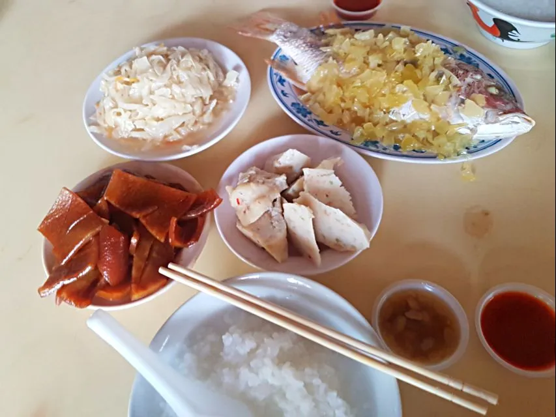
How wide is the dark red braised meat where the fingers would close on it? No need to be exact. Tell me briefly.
It measures about 4 inches.
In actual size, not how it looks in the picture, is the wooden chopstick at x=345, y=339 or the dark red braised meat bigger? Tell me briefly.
I think the wooden chopstick.
